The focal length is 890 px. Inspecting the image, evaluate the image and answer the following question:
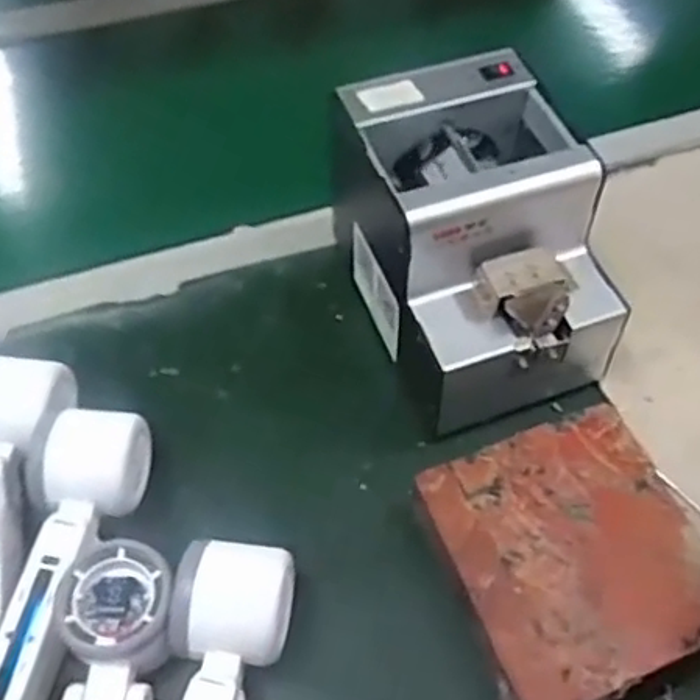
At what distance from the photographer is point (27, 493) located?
52.4cm

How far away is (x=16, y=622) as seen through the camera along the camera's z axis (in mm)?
460

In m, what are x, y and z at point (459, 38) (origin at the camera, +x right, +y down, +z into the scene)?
(0.129, -0.369, 1.029)

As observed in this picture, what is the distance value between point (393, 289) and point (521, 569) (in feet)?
0.59

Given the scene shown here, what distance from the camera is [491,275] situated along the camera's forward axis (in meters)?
0.50

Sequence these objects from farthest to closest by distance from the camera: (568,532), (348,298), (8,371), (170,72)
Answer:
(170,72)
(348,298)
(8,371)
(568,532)

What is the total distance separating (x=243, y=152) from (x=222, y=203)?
0.08m

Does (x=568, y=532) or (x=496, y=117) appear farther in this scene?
(x=496, y=117)

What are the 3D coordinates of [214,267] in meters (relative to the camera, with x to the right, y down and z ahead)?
(-0.098, -0.061, 0.654)

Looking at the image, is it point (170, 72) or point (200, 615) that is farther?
point (170, 72)

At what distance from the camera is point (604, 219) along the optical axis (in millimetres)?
636

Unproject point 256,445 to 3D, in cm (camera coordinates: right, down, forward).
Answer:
(-5.7, 5.8, 55.2)

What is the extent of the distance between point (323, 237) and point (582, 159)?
22.9 cm

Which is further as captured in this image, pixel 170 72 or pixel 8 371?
pixel 170 72

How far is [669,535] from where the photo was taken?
476 mm

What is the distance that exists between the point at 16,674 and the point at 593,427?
0.33 m

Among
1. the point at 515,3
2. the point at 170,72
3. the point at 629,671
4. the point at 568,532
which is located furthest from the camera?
the point at 515,3

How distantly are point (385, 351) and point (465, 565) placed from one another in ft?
0.56

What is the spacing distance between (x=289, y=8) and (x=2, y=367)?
1.703ft

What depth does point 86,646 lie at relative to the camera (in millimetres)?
439

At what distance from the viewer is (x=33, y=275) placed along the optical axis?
1.08m

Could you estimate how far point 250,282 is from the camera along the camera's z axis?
620 millimetres

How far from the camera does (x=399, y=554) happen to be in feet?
1.72
